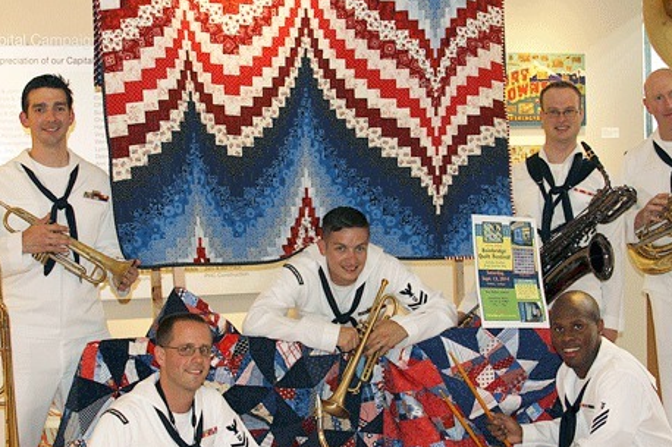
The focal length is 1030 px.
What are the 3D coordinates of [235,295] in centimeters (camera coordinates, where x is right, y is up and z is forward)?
(-68, -48, 695)

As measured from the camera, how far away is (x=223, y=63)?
15.7 ft

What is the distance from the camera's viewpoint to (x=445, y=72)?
5154 mm

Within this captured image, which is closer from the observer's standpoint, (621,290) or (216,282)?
(621,290)

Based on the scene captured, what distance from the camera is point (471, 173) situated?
5156mm

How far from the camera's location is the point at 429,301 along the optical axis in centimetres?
461

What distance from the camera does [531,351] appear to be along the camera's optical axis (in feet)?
14.7

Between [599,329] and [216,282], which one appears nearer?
[599,329]

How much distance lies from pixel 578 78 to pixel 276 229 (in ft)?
12.1

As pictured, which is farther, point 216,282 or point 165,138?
point 216,282

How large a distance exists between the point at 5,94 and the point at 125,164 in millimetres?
2298

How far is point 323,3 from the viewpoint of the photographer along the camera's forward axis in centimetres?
497

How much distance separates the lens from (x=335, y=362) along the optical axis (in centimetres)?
431

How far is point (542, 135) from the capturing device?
7618 mm

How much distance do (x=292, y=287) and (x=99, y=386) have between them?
958mm

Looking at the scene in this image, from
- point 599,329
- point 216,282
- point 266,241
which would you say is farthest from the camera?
point 216,282

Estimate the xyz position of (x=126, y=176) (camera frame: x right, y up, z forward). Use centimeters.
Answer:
(-93, 21, 458)

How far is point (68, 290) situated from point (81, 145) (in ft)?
8.00

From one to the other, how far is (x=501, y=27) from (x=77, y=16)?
2.89 m

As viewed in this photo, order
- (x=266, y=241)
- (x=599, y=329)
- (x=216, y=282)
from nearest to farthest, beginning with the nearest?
1. (x=599, y=329)
2. (x=266, y=241)
3. (x=216, y=282)

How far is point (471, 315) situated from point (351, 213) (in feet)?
2.55

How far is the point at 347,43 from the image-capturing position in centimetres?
502

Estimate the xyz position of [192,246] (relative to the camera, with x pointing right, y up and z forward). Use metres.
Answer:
(-0.65, -0.11, 4.71)
